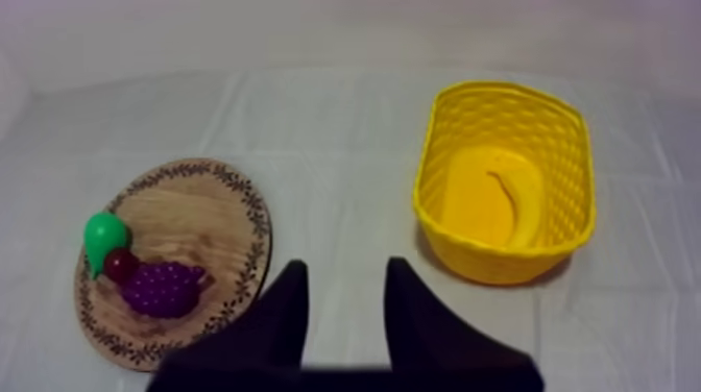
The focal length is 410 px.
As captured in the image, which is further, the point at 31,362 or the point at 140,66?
the point at 140,66

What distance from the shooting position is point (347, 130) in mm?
564

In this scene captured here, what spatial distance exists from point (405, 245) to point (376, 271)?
0.150 ft

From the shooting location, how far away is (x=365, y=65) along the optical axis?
646mm

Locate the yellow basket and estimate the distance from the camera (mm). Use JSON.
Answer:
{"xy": [499, 263], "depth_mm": 348}

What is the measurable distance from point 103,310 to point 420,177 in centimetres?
43.0

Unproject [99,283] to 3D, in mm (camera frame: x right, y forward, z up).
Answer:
(-359, 461, -117)

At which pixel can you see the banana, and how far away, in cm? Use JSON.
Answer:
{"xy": [522, 203], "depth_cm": 46.4}

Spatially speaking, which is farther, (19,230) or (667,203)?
(19,230)

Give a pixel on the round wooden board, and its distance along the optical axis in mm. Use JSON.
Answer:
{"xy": [198, 214], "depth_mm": 509}

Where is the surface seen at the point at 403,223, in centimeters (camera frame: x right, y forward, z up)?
(4.8, 47.2, -3.0)

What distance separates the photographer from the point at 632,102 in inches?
21.55

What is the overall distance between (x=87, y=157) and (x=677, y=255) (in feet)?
3.078

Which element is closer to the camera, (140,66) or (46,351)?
(46,351)

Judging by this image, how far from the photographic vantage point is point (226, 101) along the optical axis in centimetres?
63.3

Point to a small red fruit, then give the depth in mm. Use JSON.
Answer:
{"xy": [121, 265], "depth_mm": 434}

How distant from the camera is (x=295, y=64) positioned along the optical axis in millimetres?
665

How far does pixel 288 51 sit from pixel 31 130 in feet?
2.127

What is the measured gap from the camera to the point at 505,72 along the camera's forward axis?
0.615 meters

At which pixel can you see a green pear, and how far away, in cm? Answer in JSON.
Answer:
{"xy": [101, 235], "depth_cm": 45.2}

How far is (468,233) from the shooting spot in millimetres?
453

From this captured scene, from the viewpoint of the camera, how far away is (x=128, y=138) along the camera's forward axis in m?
0.623
